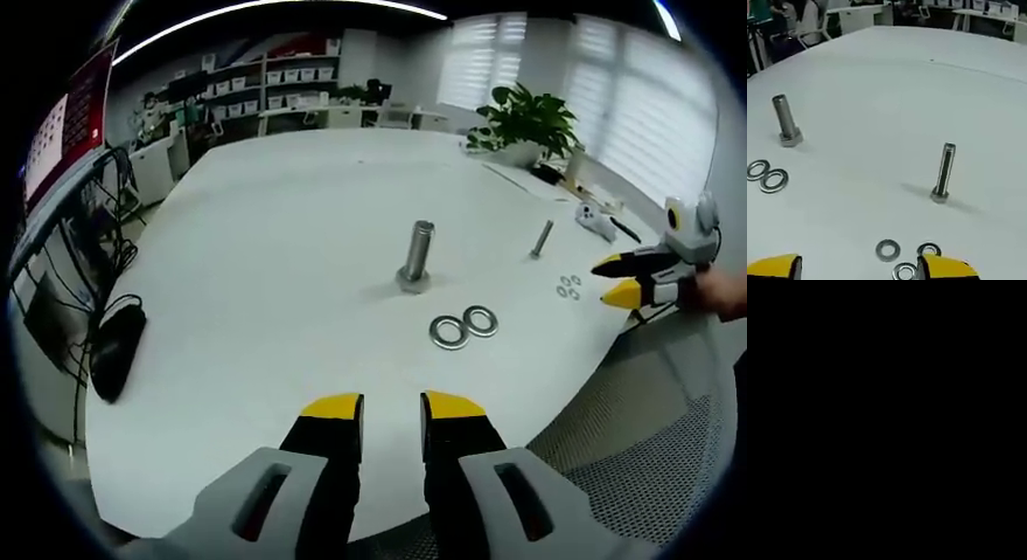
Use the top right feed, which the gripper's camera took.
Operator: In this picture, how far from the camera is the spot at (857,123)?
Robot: 0.320 metres
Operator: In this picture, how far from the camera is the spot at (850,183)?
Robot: 0.226 metres
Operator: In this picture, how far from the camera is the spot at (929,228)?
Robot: 0.181 metres
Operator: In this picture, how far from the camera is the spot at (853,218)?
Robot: 0.191 metres
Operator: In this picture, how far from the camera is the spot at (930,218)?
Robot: 0.189 metres
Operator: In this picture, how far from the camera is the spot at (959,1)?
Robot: 4.400 metres
